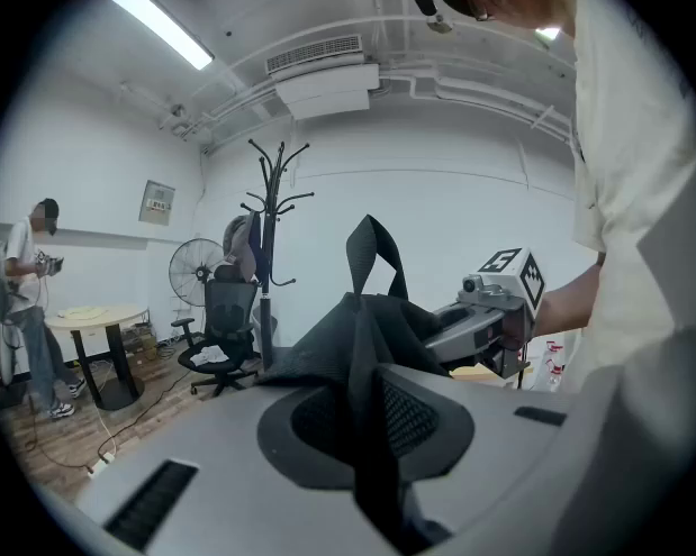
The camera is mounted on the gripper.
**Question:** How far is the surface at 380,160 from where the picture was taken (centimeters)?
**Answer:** 151.4 cm

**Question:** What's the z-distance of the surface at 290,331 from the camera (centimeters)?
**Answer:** 177.7 cm

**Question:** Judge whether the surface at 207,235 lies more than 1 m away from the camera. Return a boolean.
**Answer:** true

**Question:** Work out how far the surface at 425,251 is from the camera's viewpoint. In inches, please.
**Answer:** 57.3 in

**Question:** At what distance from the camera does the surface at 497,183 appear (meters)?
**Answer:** 1.216 m

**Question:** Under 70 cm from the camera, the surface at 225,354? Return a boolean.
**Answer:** false

